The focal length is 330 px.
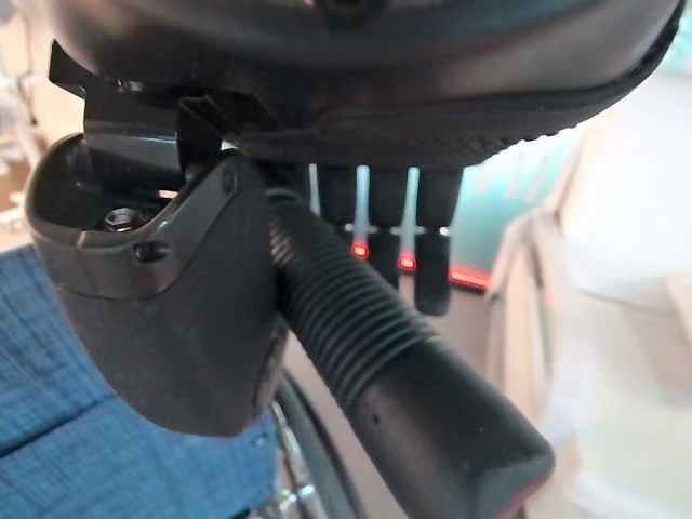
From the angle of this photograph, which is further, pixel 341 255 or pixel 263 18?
pixel 341 255

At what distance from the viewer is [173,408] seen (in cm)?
7.5

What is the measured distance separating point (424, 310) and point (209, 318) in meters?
0.094

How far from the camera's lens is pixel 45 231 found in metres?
0.054

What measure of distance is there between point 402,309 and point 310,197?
0.056 metres

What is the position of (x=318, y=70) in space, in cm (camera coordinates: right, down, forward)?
(-0.4, -3.0, 4.9)

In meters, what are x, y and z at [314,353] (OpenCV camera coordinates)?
(-0.007, 0.020, 0.077)

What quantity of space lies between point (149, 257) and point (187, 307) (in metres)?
0.012

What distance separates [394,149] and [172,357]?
0.222 feet

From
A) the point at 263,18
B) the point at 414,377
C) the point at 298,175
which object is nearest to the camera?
the point at 263,18

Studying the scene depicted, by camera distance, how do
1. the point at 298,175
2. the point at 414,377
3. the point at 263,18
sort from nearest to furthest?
the point at 263,18 → the point at 414,377 → the point at 298,175

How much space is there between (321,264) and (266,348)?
2.5 cm

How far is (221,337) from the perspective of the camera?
70 millimetres

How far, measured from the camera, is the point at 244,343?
76 mm

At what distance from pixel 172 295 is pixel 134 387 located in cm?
2.6

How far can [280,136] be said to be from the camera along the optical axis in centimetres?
6.7

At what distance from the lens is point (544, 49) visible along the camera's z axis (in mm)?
48

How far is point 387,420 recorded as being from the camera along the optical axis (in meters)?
0.064

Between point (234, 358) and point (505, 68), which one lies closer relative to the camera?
point (505, 68)

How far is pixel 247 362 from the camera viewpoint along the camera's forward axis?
7.8 centimetres

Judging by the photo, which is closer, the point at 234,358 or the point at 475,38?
the point at 475,38

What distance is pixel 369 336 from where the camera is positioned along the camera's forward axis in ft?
0.229

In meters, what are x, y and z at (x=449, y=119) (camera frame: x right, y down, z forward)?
(0.020, -0.029, 0.063)
